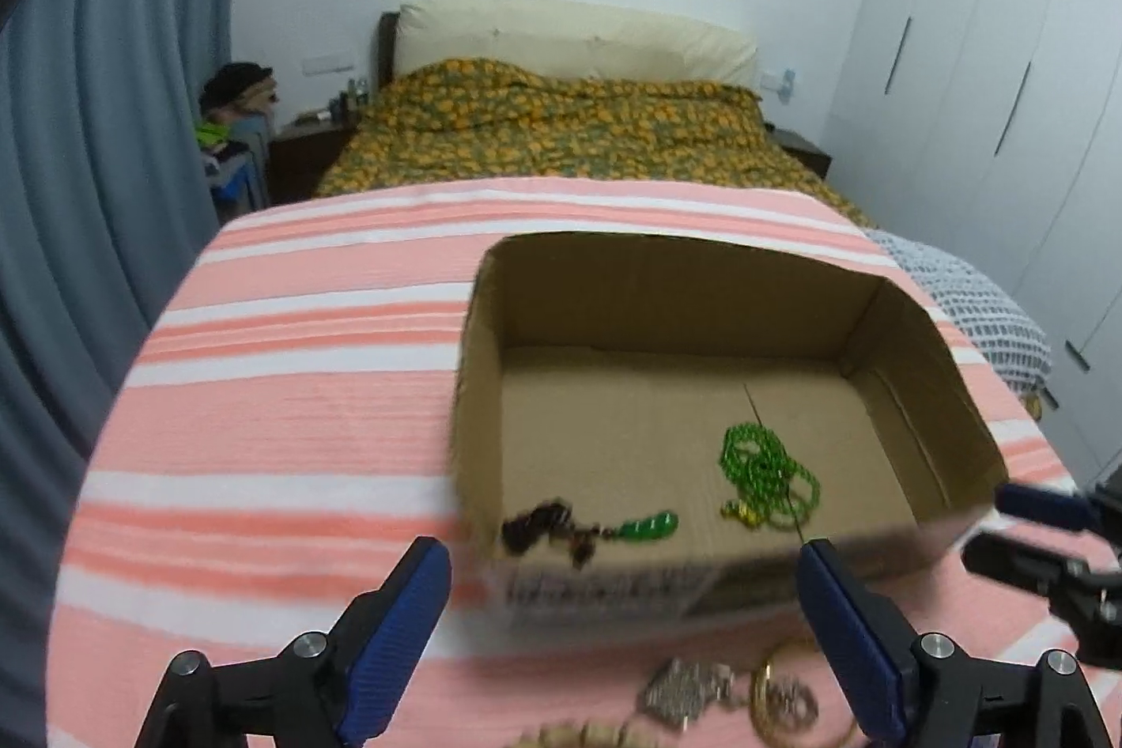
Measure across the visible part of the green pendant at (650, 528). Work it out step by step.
True span ≈ 3.1 cm
Opposite edges: (618, 538), (677, 520)
Apparent span = √((677 − 618)² + (538 − 520)²) = 62 px
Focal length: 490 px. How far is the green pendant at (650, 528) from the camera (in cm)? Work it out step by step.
Depth = focal length × true span ÷ apparent span = 490 × 3.1 ÷ 62 = 24.5 cm
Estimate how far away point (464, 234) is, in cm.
39.9
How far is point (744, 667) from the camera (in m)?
0.195
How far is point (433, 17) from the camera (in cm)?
125.7
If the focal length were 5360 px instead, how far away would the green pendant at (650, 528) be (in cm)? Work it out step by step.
Depth = focal length × true span ÷ apparent span = 5360 × 3.1 ÷ 62 = 268.0 cm
